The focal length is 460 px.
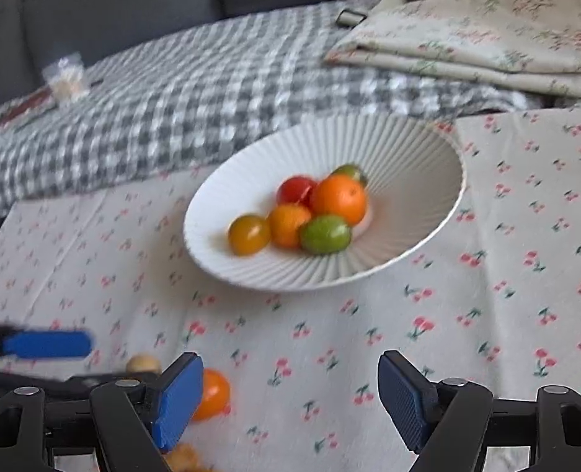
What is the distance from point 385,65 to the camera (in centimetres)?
46.1

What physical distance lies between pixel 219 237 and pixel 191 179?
0.529ft

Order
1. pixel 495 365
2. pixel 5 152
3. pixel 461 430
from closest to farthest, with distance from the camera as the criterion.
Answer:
pixel 461 430 → pixel 495 365 → pixel 5 152

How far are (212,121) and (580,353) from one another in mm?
426

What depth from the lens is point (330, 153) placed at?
1.348 feet

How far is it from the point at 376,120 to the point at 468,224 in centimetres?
13.4

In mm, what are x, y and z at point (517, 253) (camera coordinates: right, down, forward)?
(154, 11, 289)

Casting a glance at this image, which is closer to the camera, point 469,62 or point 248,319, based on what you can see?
point 248,319

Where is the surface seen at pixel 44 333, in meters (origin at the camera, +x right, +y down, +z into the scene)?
(-0.135, 0.053, 0.226)

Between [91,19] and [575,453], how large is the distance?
1.212m

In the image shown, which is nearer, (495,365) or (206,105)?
(495,365)

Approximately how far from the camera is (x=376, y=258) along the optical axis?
0.280 meters

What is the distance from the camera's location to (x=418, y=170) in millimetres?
349

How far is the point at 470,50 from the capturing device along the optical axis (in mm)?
427

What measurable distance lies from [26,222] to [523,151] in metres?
0.588

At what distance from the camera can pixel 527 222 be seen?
1.003ft

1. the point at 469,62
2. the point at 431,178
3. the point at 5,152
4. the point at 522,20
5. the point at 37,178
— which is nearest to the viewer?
the point at 431,178

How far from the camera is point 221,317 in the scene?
0.325 meters

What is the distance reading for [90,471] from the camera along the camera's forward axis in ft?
0.804

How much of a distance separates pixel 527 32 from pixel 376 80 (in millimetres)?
202

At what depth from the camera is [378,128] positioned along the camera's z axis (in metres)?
0.398

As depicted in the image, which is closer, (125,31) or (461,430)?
(461,430)

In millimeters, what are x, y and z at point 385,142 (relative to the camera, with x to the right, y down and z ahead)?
(81, -80, 387)
